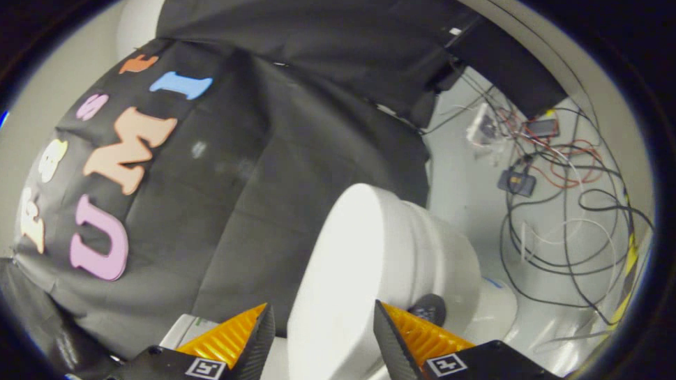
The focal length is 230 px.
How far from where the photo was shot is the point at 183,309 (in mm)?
505

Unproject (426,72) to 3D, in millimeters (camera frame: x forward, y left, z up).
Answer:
(837, -395, 614)

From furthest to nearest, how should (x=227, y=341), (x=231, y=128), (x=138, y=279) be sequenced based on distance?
(x=231, y=128) → (x=138, y=279) → (x=227, y=341)

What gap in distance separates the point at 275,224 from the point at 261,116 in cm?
50.4

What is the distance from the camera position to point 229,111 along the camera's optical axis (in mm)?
782

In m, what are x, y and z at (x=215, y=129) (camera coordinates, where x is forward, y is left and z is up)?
(0.736, 0.446, 0.275)

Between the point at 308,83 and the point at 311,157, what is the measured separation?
396 mm

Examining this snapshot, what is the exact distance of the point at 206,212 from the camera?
647 millimetres

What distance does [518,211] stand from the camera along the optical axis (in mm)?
431

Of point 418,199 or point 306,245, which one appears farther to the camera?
point 418,199

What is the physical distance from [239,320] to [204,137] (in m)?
0.806

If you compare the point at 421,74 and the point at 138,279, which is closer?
the point at 138,279

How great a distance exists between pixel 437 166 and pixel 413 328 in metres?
0.906

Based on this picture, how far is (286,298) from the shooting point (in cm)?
65.1

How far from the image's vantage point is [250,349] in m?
0.073

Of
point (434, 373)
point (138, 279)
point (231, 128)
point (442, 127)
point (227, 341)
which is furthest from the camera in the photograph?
point (442, 127)

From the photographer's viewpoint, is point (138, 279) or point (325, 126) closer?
point (138, 279)

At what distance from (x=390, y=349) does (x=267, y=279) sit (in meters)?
0.660

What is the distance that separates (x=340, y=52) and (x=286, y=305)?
1.152 meters

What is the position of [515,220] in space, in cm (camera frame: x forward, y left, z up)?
(43.2, -43.8, -6.5)

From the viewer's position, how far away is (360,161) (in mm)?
897

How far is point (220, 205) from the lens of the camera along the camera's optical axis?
67.6cm

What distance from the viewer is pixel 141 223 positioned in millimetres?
536
